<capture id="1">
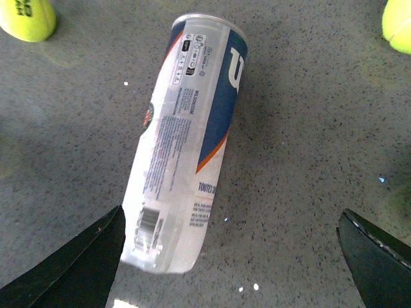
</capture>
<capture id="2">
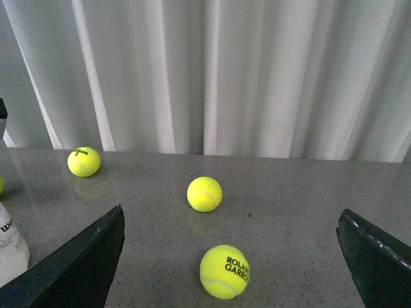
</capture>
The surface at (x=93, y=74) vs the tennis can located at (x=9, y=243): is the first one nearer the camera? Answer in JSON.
{"estimate": false}
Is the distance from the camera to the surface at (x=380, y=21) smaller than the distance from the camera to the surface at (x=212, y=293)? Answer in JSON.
{"estimate": false}
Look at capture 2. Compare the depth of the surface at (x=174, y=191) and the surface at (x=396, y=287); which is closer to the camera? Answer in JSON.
{"estimate": "surface at (x=396, y=287)"}
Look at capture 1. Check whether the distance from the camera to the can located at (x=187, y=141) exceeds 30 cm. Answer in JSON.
{"estimate": false}
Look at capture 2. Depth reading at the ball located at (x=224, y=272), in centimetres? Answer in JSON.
{"estimate_cm": 31.9}
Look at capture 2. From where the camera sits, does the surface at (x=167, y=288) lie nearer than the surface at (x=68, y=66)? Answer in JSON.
{"estimate": true}
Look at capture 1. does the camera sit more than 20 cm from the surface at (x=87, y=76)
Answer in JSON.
{"estimate": true}
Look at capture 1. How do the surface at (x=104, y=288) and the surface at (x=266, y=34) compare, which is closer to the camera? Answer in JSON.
{"estimate": "surface at (x=104, y=288)"}
